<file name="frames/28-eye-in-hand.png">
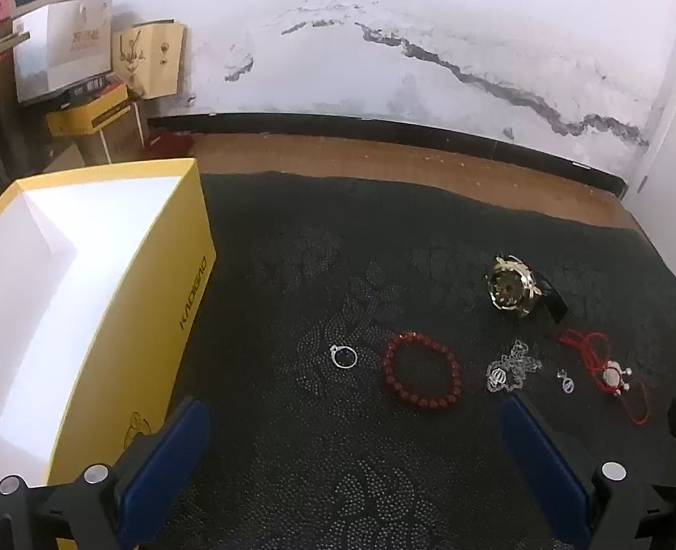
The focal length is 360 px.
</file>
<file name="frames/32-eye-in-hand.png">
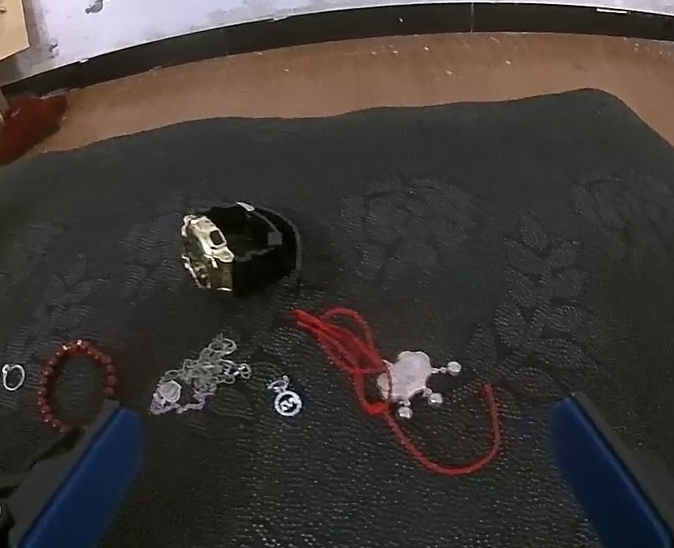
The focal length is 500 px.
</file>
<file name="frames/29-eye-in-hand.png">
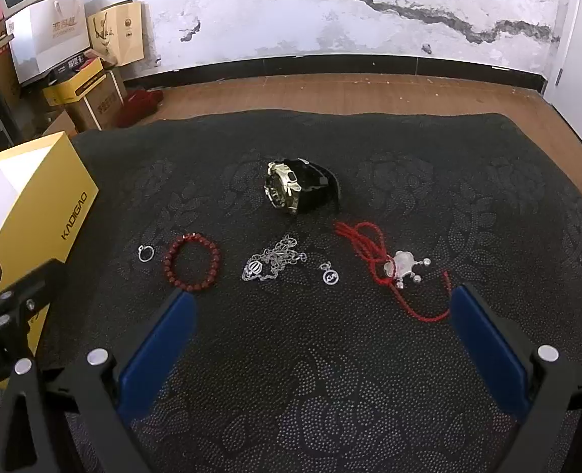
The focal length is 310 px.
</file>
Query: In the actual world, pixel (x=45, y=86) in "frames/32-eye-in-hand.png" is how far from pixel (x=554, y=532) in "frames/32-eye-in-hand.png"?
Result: Around 77.0 in.
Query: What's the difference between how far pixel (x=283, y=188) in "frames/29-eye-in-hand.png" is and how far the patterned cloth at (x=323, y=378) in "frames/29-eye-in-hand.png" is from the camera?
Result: Pixel (x=283, y=188) in "frames/29-eye-in-hand.png" sits 2.8 in further back.
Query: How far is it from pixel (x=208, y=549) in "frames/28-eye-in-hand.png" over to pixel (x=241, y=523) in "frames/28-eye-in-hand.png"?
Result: About 1.2 in apart.
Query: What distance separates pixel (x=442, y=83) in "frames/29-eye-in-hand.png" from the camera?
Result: About 51.3 in.
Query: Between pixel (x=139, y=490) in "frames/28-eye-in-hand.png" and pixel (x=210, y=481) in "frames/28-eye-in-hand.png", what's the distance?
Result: 6.6 in
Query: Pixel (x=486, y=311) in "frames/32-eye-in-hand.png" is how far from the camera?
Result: Maybe 11.0 in.
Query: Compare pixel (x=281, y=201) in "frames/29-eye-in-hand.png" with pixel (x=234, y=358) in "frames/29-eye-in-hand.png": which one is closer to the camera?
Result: Pixel (x=234, y=358) in "frames/29-eye-in-hand.png" is the nearer one.
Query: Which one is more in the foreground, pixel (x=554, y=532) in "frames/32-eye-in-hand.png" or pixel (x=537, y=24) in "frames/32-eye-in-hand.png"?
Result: Pixel (x=554, y=532) in "frames/32-eye-in-hand.png", I think.
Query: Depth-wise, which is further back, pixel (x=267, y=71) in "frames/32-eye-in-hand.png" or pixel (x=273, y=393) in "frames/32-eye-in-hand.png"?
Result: Looks like pixel (x=267, y=71) in "frames/32-eye-in-hand.png".
